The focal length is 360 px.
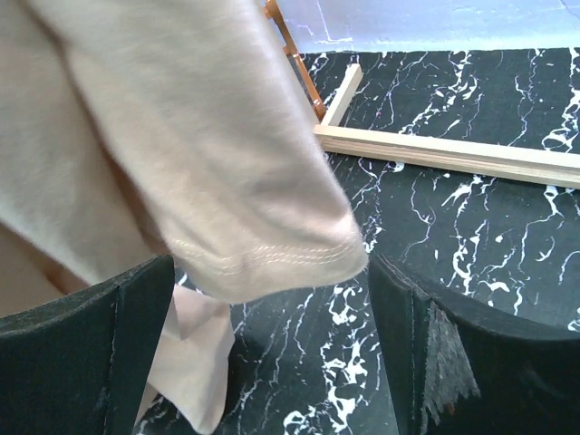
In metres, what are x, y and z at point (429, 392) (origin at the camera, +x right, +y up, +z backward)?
(0.035, -0.044, -0.089)

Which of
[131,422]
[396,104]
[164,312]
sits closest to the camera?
[131,422]

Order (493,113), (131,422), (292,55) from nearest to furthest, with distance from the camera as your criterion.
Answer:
(131,422) < (493,113) < (292,55)

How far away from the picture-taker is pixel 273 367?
377 millimetres

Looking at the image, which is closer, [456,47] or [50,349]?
[50,349]

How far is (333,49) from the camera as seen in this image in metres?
0.581

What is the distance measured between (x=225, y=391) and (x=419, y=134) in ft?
1.203

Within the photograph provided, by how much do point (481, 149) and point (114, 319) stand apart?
35.9 centimetres

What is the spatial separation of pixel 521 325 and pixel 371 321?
0.299m

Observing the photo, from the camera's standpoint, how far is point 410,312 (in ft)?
0.334

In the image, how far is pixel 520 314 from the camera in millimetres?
309

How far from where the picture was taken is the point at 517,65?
0.425 m

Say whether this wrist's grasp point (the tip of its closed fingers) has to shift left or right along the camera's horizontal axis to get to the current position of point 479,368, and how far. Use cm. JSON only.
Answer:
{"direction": "right", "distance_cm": 4.3}

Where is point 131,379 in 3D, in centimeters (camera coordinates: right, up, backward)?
(-4.7, -4.7, -10.5)

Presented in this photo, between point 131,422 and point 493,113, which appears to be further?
point 493,113

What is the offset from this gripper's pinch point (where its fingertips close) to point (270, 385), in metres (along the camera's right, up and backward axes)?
(-0.013, -0.155, -0.220)

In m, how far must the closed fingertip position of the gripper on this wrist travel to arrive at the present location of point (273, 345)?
0.267

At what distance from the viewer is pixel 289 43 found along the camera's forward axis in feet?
1.672

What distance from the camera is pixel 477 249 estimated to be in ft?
1.143

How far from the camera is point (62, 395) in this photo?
7.3 cm

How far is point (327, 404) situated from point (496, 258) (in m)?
0.213

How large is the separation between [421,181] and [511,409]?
37.1cm

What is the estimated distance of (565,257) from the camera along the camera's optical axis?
315 mm

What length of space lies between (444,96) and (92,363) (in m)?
0.478

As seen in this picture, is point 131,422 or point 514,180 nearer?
point 131,422

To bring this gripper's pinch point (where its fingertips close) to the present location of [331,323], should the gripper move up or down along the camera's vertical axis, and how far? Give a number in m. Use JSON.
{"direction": "down", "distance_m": 0.091}

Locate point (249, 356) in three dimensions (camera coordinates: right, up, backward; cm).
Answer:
(-4.5, -15.0, -39.3)
